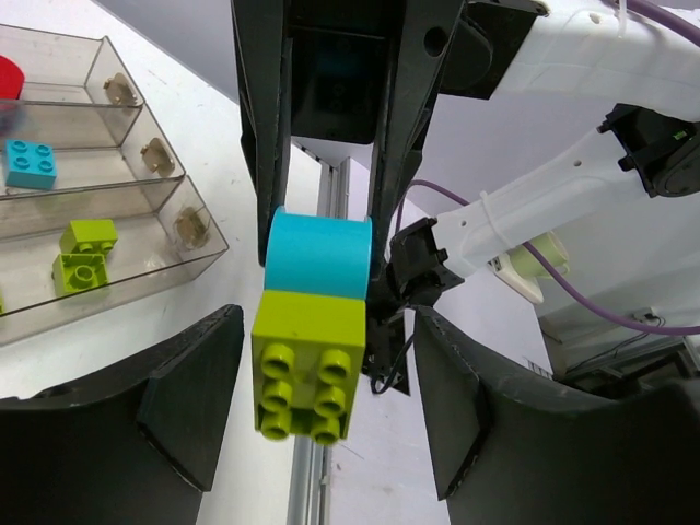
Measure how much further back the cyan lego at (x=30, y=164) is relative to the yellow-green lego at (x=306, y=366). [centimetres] 22 centimeters
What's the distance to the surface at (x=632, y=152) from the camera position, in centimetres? 37 centimeters
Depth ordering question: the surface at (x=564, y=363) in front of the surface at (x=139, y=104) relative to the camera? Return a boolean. False
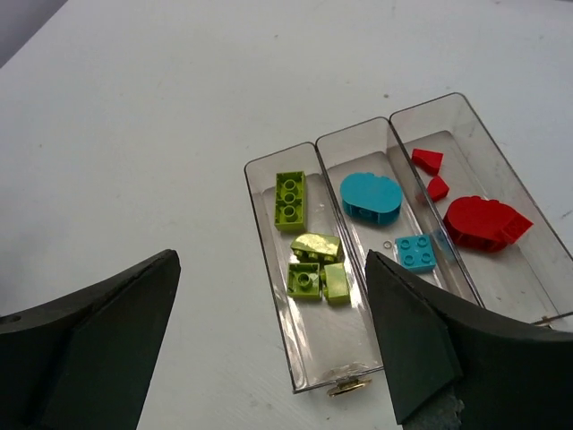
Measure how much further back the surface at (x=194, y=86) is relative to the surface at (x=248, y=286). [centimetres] 15 centimeters
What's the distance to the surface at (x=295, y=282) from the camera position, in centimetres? 35 centimeters
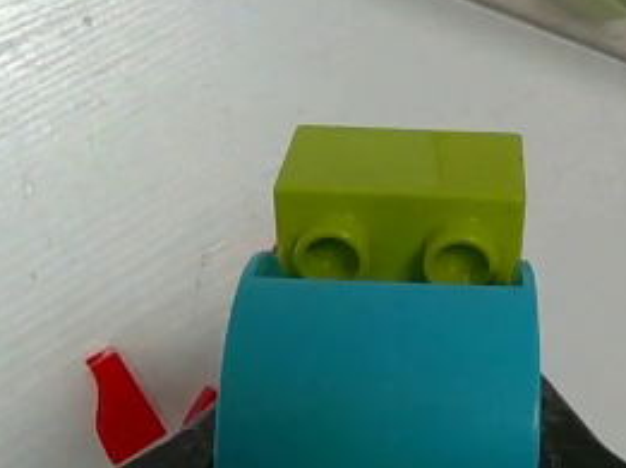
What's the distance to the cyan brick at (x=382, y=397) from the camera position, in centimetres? 10 centimeters
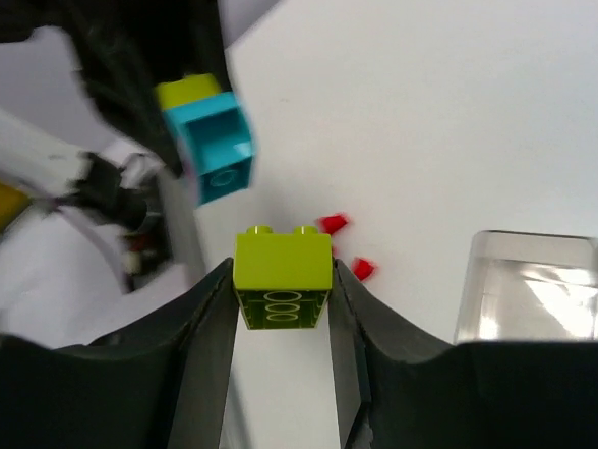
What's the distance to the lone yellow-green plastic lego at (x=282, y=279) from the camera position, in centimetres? 12 centimeters
